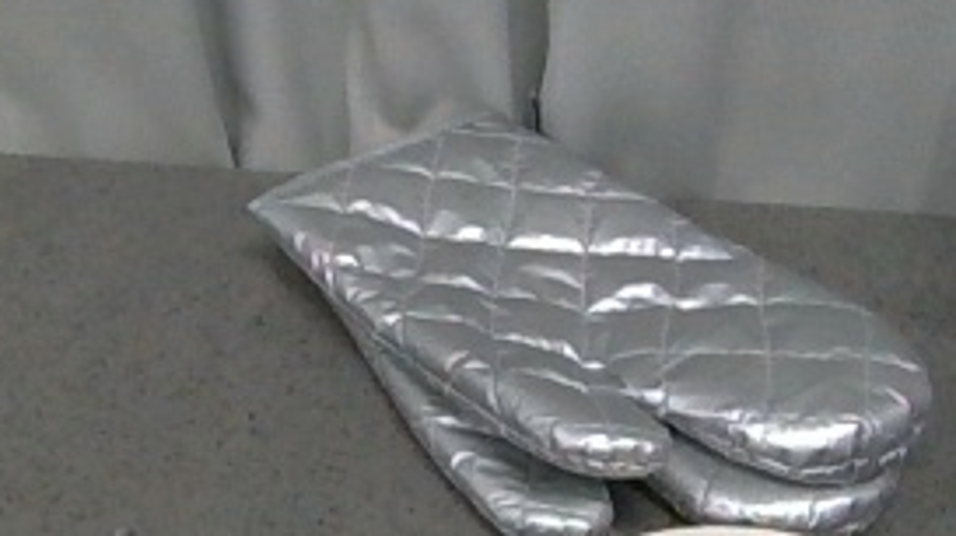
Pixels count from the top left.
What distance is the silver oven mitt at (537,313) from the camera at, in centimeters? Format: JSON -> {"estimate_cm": 55.6}
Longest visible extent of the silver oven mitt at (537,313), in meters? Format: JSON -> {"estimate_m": 0.275}
